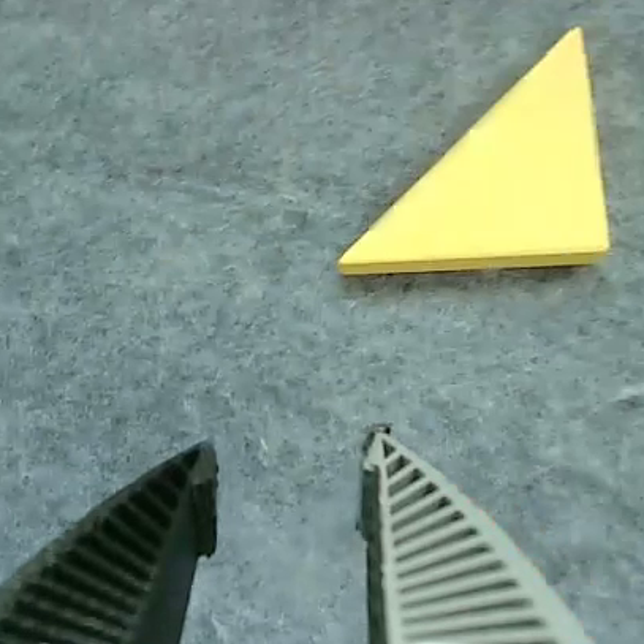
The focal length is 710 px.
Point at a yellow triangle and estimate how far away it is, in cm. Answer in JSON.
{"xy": [503, 185], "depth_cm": 18.8}
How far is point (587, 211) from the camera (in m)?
0.181
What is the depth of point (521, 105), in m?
0.195
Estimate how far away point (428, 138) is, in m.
0.206
